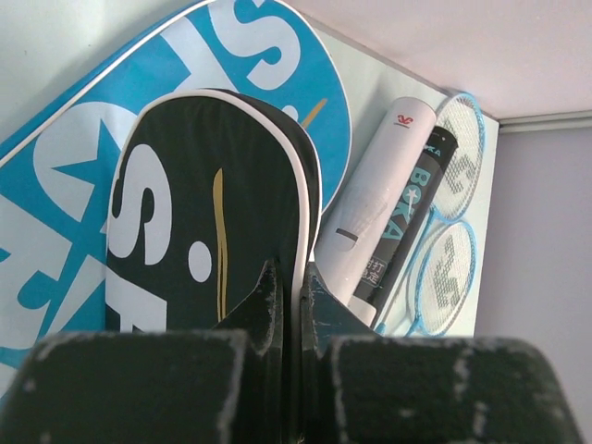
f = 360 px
Depth estimate for the spot at pixel (47, 14), please.
24.5 cm

Depth estimate for the spot at pixel (10, 97), please.
23.7 cm

Depth estimate for the spot at pixel (151, 321), please.
24.2 cm

Depth estimate for the spot at pixel (236, 48), please.
32.6 cm

Depth estimate for the spot at pixel (413, 178), please.
47.9 cm

Depth estimate for the spot at pixel (86, 108), please.
25.7 cm

Report the depth value at the spot at pixel (127, 99).
27.4 cm

